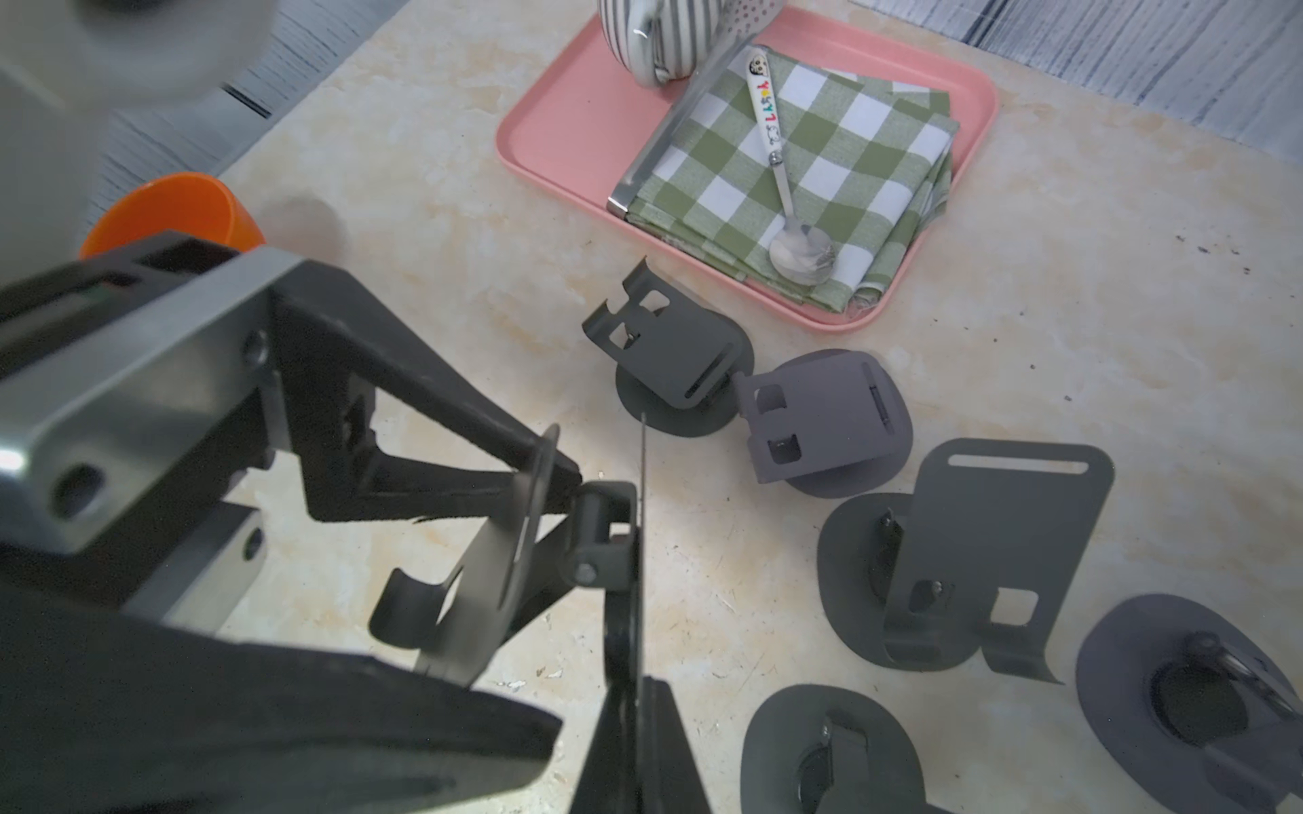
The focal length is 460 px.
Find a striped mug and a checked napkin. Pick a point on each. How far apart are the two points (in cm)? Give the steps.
Striped mug: at (658, 32), depth ≈ 29.7 cm
Checked napkin: at (866, 131), depth ≈ 30.1 cm
Gap in the image plane ≈ 14.9 cm
Depth gap = 30.1 - 29.7 = 0.4 cm
Distance = sqrt(gap in the image plane^2 + depth gap^2) = sqrt(14.9^2 + 0.4^2) = 14.9 cm
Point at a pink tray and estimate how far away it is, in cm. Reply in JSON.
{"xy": [572, 133], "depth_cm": 35.1}
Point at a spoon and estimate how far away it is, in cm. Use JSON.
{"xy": [803, 252], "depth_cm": 27.5}
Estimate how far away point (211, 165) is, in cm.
42.5
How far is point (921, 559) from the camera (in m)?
0.167
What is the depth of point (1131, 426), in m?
0.243
